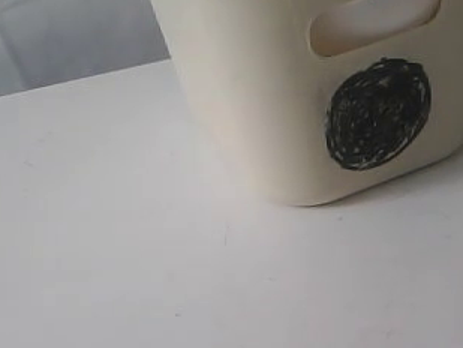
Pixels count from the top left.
Before I do anything, I need to know how wide the black scribbled circle seen at (378, 111) is. Roughly is fine. Tell me briefly. The black scribbled circle seen at (378, 111): about 7 centimeters.
distance from camera to the circle bin seen at (318, 126)? Roughly is fine. Tell me briefly. Roughly 42 centimeters from the viewpoint.
